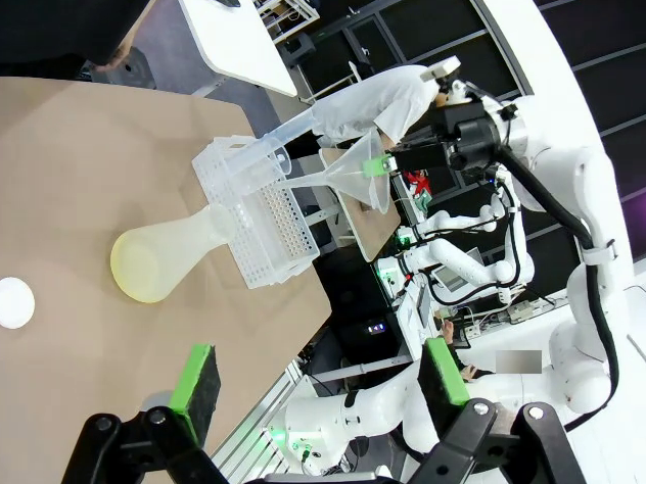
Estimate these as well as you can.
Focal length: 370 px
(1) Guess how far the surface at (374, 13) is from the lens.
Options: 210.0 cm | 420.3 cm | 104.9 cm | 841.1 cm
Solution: 420.3 cm
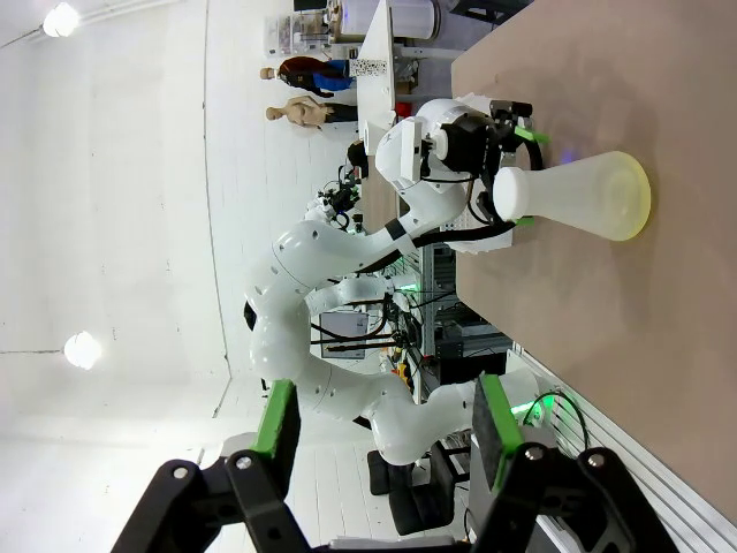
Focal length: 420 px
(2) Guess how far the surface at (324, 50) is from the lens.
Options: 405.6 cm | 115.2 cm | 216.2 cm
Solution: 405.6 cm
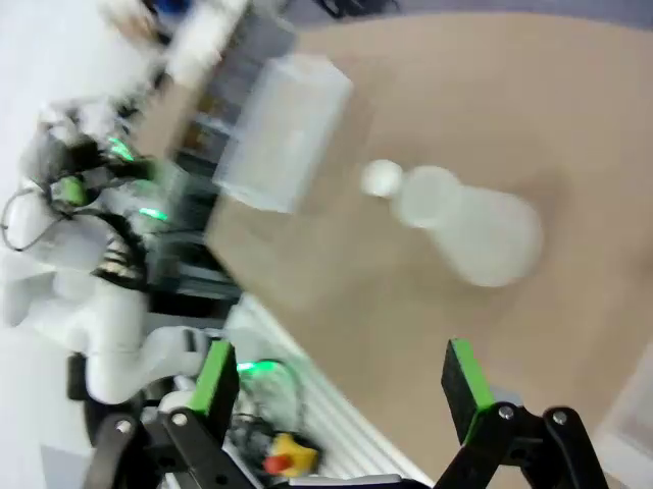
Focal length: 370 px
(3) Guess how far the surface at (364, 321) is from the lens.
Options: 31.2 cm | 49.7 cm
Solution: 49.7 cm
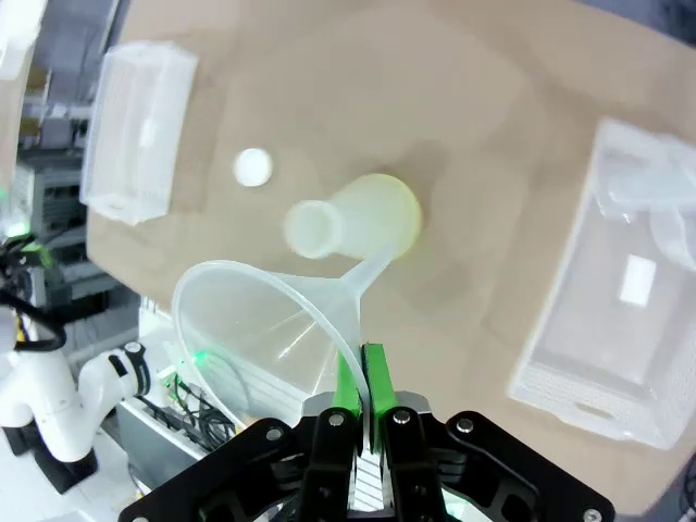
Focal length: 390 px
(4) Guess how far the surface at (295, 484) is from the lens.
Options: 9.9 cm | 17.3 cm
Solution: 9.9 cm
